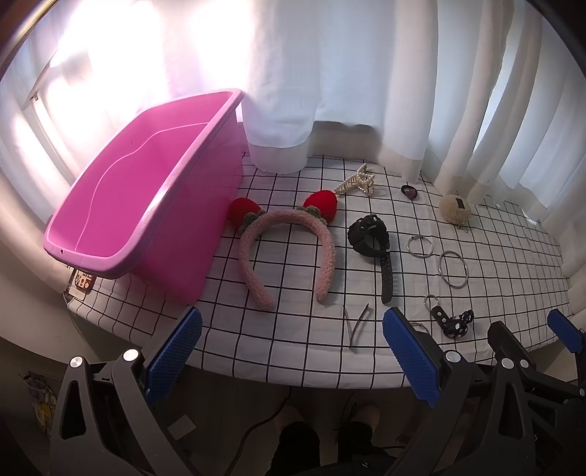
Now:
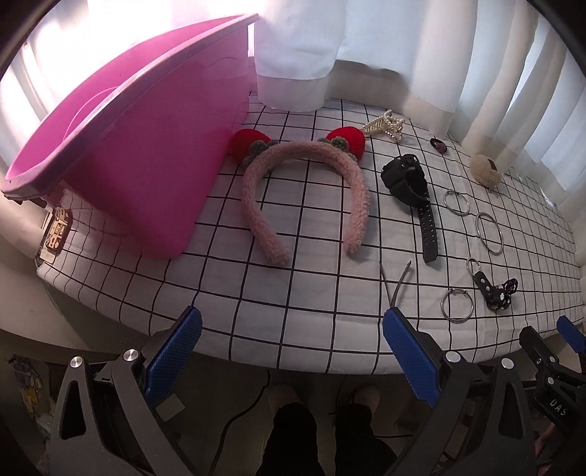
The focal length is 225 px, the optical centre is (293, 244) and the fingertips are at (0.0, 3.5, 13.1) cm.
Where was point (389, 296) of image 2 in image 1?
[350, 331]
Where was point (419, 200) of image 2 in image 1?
[379, 253]
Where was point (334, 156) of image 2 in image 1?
[309, 222]
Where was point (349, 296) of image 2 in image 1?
[319, 331]
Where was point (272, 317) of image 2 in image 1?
[262, 346]
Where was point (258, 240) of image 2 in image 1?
[251, 291]
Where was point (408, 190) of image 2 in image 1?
[367, 246]
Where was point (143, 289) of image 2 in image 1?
[168, 326]
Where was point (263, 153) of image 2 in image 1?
[254, 223]
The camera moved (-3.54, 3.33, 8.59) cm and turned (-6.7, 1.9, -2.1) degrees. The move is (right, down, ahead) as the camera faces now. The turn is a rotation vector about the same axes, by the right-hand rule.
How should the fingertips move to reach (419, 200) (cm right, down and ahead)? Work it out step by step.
In image 1: (379, 253)
Lens distortion: too large to triangulate
Depth by eye ~ 24.0 cm
Right of the camera ~ 15.5 cm
Down from the camera ~ -5.4 cm
From the fingertips = (right, down, depth) - fingertips = (15.5, -5.4, 24.0) - (0.0, 3.5, 13.1) = (15.5, -8.9, 10.9) cm
Would closing now pinch that exact spot? no
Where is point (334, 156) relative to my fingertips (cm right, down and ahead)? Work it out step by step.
In image 1: (309, 222)
Lens distortion: too large to triangulate
Depth by eye ~ 25.9 cm
Right of the camera ~ 5.1 cm
Down from the camera ~ -10.9 cm
From the fingertips = (right, down, depth) - fingertips = (5.1, -10.9, 25.9) - (0.0, 3.5, 13.1) = (5.1, -14.4, 12.8) cm
Would closing now pinch that exact spot? no
